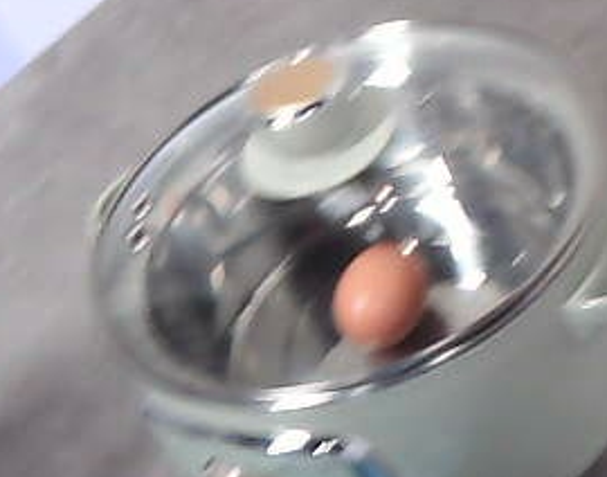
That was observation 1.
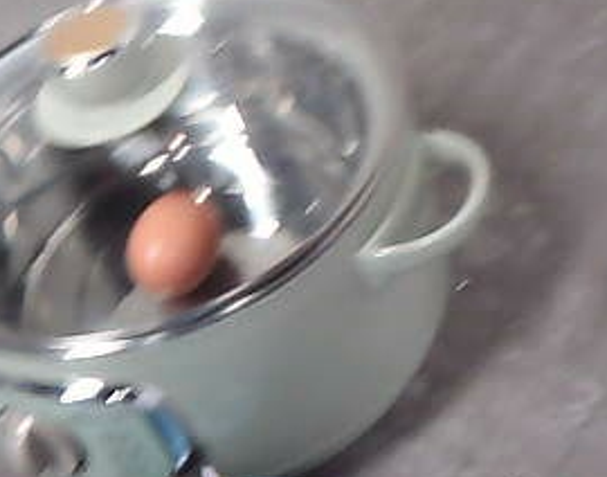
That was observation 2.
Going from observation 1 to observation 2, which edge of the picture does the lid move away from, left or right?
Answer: right
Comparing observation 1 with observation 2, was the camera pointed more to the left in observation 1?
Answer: yes
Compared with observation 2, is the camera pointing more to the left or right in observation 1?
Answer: left
